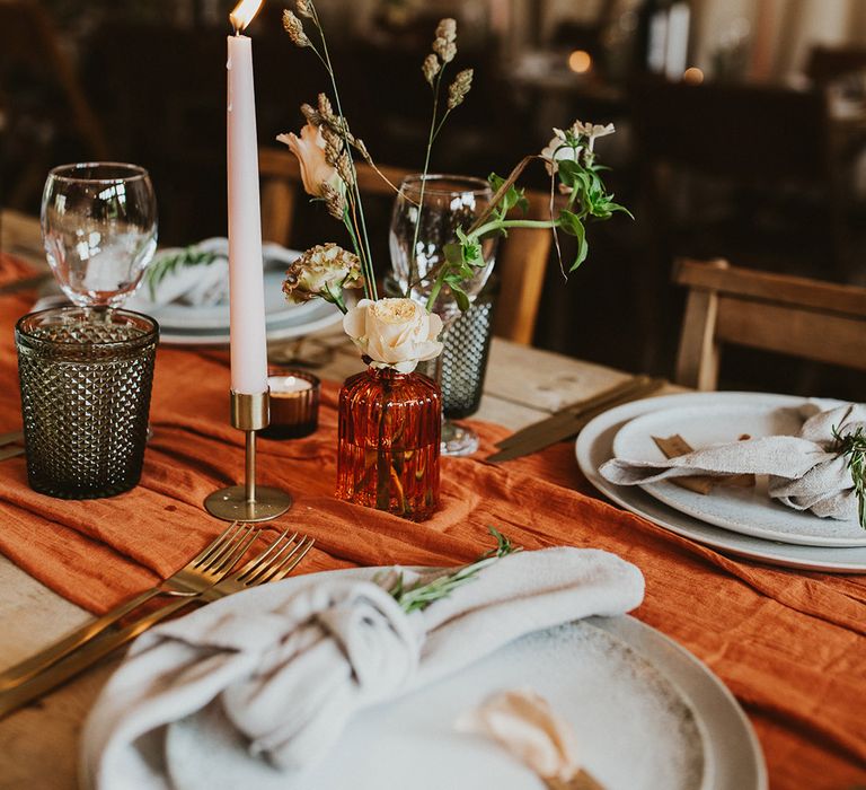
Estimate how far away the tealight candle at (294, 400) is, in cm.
98.8
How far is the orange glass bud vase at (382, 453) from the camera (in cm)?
82.6
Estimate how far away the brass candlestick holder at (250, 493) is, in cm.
82.9
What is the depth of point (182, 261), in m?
1.23
